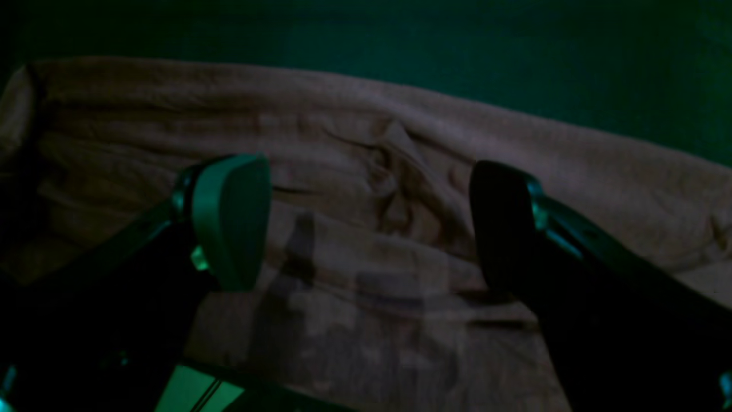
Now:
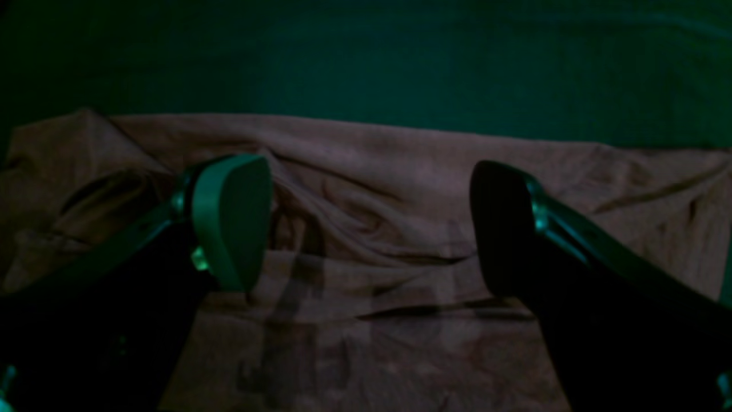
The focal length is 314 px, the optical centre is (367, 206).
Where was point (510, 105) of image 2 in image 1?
[691, 116]
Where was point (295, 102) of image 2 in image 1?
[433, 75]
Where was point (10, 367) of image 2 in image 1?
on the gripper
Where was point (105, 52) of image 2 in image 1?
out of view
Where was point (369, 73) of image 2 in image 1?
[525, 55]
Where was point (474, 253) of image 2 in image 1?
hidden
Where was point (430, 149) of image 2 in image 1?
[587, 152]
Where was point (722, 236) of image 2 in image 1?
out of view
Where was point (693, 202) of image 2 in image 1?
out of view
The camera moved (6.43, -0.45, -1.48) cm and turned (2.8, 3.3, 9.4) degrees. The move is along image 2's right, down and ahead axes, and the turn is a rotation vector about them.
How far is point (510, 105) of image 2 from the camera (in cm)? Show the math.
In image 1: (691, 116)
Lens distortion: small
Corrected for the turn = (691, 116) rotated by (-2.8, -3.3, -9.4) degrees = (635, 90)
Shift in x = 635 − 510 = 125 px
Pixels from centre = 635 − 367 = 268 px
Depth = (focal length × move right − pixels from centre × move ahead) ÷ shift = (314 × 6.43 − 268 × (-1.48)) ÷ 125 = (2019.02 − (-396.64)) ÷ 125 = 2415.66 ÷ 125 = 19.3 cm
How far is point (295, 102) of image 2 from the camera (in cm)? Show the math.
In image 1: (433, 75)
Lens distortion: small
Corrected for the turn = (433, 75) rotated by (-2.8, -3.3, -9.4) degrees = (393, 86)
Shift in x = 393 − 295 = 98 px
Pixels from centre = 393 − 367 = 26 px
Depth = (focal length × move right − pixels from centre × move ahead) ÷ shift = (314 × 6.43 − 26 × (-1.48)) ÷ 98 = (2019.02 − (-38.48)) ÷ 98 = 2057.5 ÷ 98 = 21.0 cm
